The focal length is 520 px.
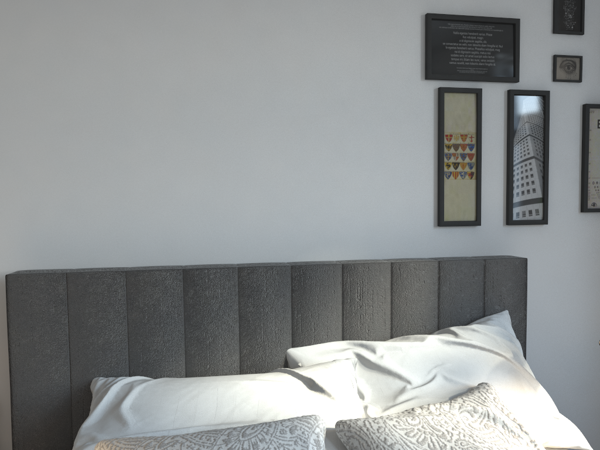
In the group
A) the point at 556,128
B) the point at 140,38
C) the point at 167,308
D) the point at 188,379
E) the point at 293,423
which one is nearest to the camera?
the point at 293,423

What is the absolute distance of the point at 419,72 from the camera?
1.87m

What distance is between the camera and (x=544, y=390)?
61.8 inches

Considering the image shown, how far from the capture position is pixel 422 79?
6.15 feet

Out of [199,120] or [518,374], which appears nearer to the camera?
[518,374]

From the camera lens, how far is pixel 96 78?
1673mm

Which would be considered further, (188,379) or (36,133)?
(36,133)

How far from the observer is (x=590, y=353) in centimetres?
206

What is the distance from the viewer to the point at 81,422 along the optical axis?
156 centimetres

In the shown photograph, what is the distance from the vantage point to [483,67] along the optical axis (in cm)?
190

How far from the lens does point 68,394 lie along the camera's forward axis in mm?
1553

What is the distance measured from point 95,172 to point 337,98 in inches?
33.6

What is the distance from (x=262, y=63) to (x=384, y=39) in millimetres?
447

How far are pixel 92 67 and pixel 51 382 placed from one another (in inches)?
38.8

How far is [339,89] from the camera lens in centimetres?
182

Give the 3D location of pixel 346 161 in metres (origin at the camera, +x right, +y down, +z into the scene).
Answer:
(0.16, -0.26, 1.84)

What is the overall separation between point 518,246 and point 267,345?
40.9 inches

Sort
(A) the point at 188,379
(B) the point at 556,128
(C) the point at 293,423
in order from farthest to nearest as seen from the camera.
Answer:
(B) the point at 556,128 > (A) the point at 188,379 > (C) the point at 293,423

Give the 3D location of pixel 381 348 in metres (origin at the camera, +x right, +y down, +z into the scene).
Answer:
(0.25, 0.36, 1.62)

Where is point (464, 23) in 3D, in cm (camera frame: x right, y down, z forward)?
(60, -77, 189)

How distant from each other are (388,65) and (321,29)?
0.27 metres

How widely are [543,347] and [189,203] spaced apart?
57.2 inches

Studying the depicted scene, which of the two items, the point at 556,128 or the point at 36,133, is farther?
the point at 556,128
